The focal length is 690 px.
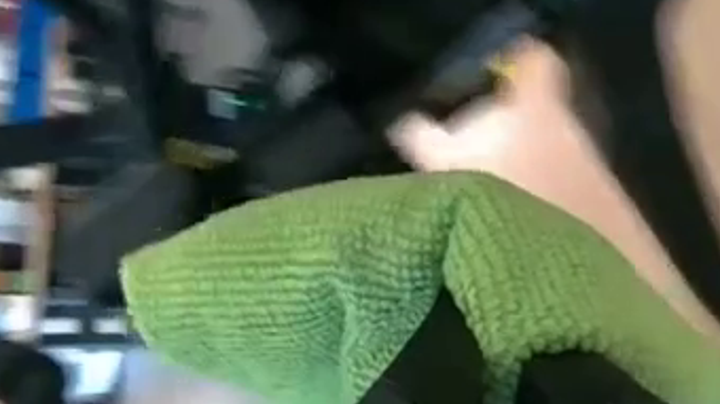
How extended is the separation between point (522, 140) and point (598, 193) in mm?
70

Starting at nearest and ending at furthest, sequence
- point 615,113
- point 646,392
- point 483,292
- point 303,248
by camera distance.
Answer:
1. point 646,392
2. point 483,292
3. point 303,248
4. point 615,113

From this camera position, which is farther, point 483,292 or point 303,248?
point 303,248

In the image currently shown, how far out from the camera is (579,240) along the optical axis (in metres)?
0.098

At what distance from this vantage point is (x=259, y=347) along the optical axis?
0.121 m

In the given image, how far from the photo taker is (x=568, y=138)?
13.18 inches

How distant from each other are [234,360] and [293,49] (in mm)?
65

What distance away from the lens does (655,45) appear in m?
0.133

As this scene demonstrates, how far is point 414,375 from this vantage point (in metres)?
0.075

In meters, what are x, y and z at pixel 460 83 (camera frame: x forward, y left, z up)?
(0.157, -0.023, 0.027)

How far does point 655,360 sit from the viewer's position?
89mm

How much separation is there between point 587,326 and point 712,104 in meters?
0.209

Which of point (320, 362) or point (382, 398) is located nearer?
point (382, 398)

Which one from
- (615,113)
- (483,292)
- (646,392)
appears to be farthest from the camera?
(615,113)

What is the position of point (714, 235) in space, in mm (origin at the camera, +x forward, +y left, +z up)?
(131, -71, -7)

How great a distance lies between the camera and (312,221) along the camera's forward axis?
0.378 ft

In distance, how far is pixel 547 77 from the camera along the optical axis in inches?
14.01

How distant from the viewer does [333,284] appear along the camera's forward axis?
11.0 centimetres

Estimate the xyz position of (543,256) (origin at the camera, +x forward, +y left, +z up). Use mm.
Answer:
(95, -26, -8)

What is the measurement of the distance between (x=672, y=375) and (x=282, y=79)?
9.7 cm

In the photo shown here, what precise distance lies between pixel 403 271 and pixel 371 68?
0.198 ft

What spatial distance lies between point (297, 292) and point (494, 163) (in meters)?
0.295
